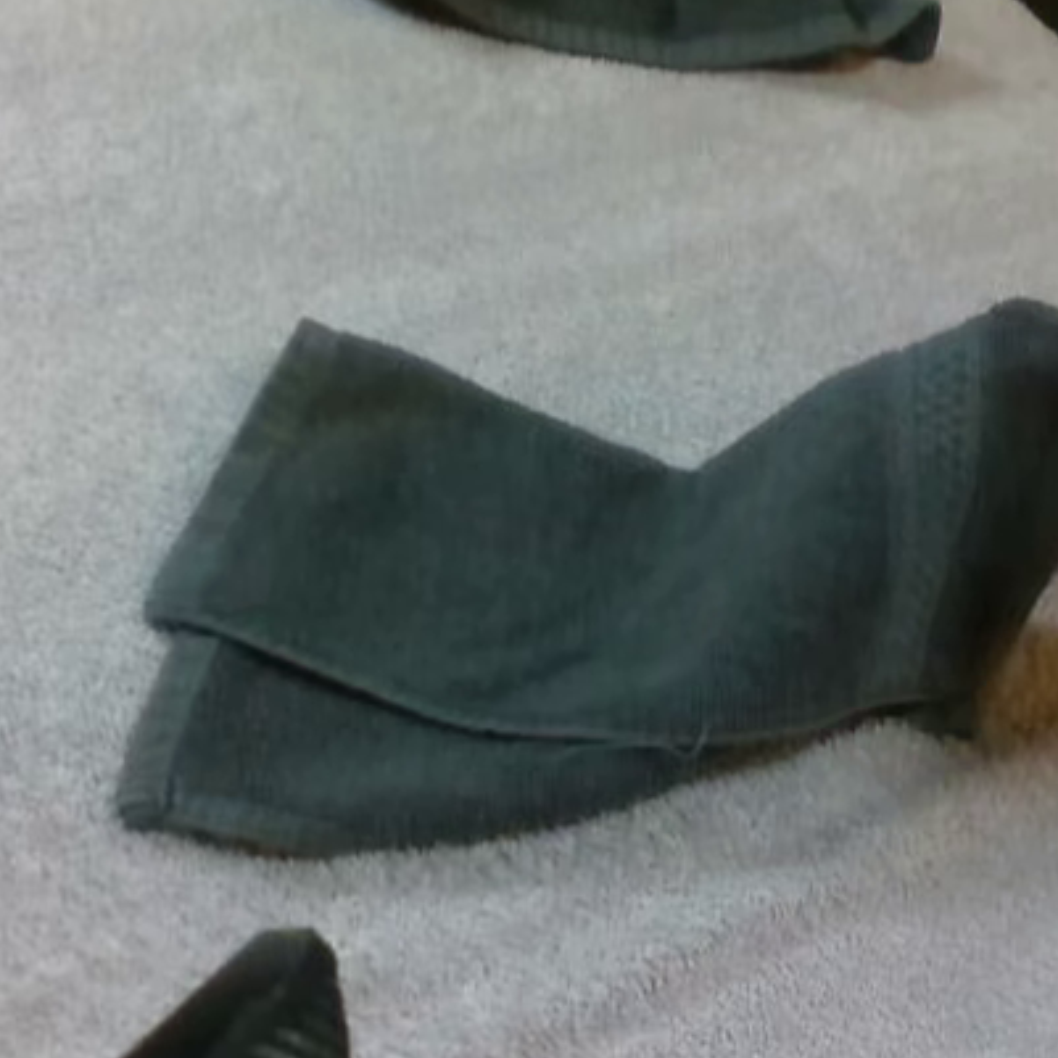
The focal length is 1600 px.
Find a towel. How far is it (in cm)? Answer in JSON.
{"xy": [457, 616], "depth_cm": 45.6}
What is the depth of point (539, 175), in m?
0.592
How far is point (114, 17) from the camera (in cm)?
57.4
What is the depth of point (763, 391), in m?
0.555
